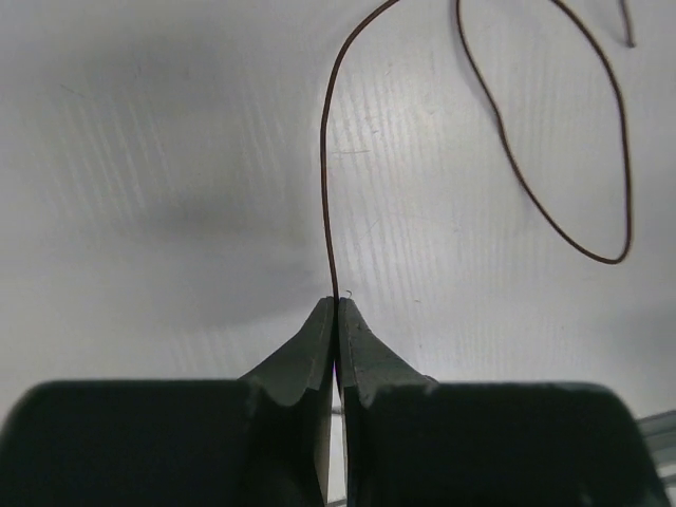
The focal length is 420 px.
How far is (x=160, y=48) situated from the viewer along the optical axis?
13.6 centimetres

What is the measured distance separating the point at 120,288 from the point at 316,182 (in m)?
0.086

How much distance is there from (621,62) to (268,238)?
15.6 cm

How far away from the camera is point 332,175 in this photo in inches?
6.15

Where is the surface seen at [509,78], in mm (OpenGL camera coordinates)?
(70, 71, -153)

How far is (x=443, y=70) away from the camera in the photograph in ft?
0.489

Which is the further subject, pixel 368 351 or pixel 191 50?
pixel 191 50

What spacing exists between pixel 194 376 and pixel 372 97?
134mm

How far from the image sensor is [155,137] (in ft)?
0.473

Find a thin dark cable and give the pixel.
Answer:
(323,147)

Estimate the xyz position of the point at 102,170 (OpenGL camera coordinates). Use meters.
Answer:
(-0.079, 0.033, -0.145)

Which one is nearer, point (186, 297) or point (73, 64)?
point (73, 64)

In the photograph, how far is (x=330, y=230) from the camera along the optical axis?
0.534ft

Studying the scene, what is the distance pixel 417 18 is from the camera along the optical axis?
0.467 ft

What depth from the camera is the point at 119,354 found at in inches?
6.63

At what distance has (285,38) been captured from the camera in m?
0.139

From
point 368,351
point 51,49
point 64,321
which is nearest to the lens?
point 368,351

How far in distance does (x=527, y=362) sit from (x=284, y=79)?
16.8 cm
